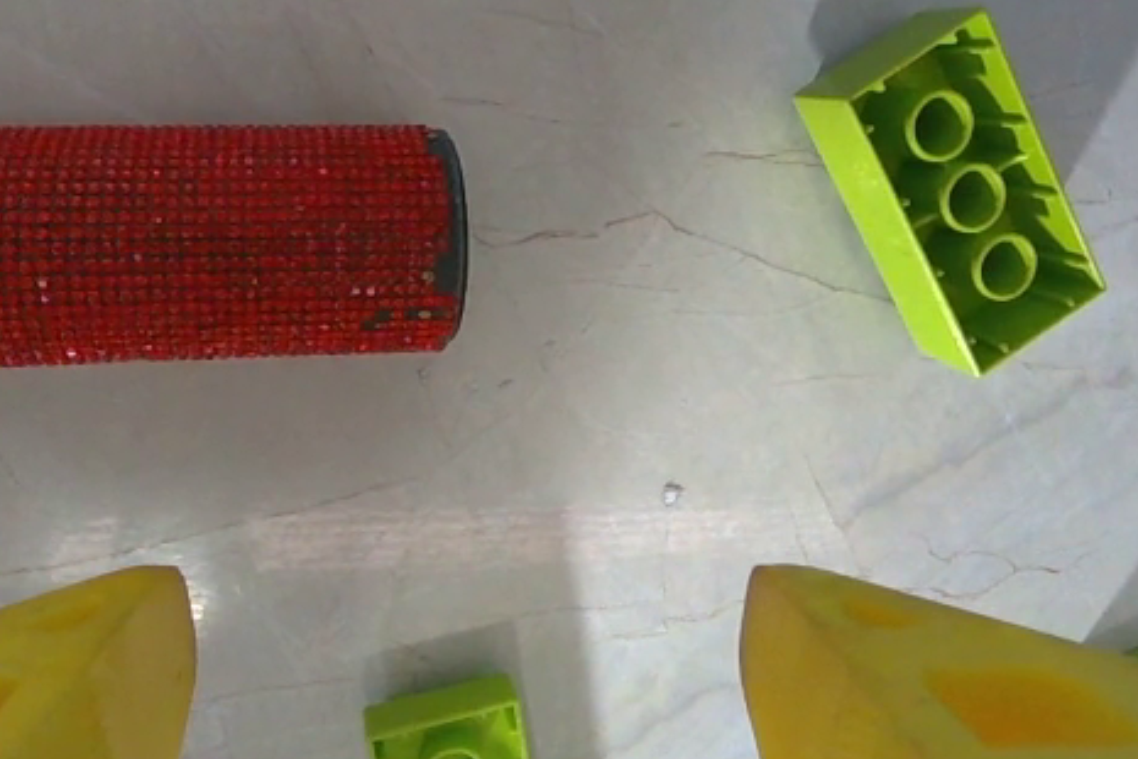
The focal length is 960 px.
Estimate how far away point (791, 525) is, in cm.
21.1
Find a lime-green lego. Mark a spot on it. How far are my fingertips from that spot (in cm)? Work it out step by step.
Where the fingertips would meet: at (466, 619), depth ≈ 9.3 cm
Lime-green lego: at (921, 123), depth ≈ 18.3 cm
Forward = object depth − fingertip depth = 18.3 − 9.3 = 9.0 cm
Right of the fingertips ≈ 8.8 cm
Down from the fingertips ≈ -6.0 cm
Straight-line distance = √(forward² + right² + down²) = √(9.0² + 8.8² + (-6.0)²) = 13.9 cm
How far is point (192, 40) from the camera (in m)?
0.170
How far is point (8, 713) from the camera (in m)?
0.065
